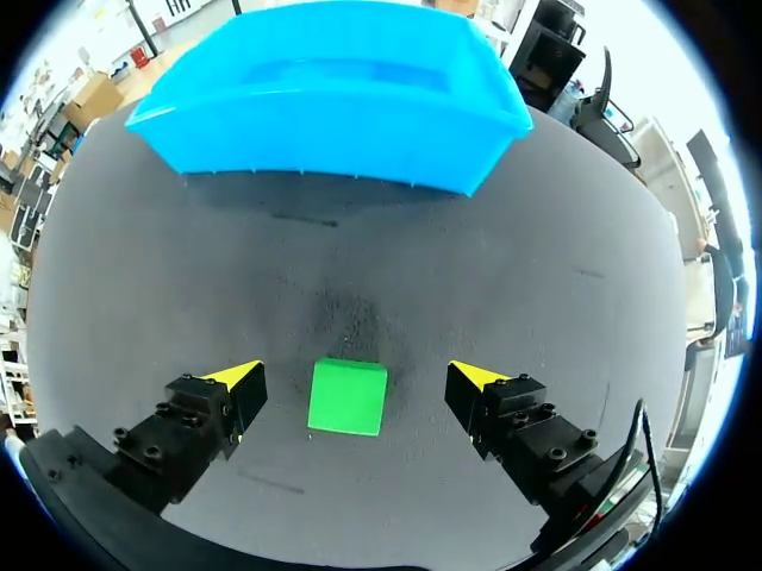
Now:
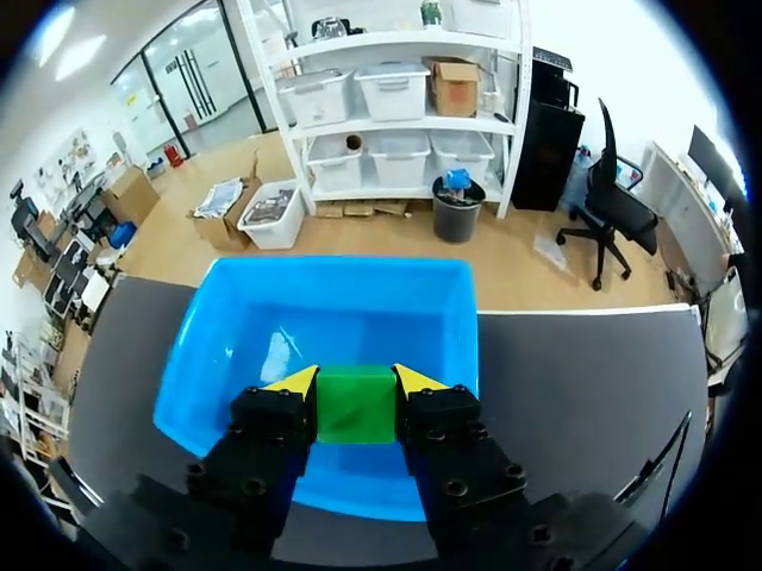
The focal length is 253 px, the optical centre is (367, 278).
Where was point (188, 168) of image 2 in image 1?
[154, 66]
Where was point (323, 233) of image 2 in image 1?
hidden
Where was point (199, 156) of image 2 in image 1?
[166, 53]
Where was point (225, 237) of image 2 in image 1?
hidden
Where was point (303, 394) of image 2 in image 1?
on the gripper
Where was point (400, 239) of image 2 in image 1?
hidden
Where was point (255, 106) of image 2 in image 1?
[234, 0]
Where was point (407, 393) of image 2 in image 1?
on the gripper
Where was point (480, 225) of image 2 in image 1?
hidden
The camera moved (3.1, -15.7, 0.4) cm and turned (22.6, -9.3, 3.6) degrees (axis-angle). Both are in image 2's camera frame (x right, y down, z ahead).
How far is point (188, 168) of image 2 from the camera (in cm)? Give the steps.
Same point in image 1: (154, 66)
Lens distortion: too large to triangulate
Estimated depth ~ 250.0 cm
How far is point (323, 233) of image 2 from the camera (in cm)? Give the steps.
Same point in image 1: hidden, so can't triangulate
Estimated depth ~ 137.4 cm
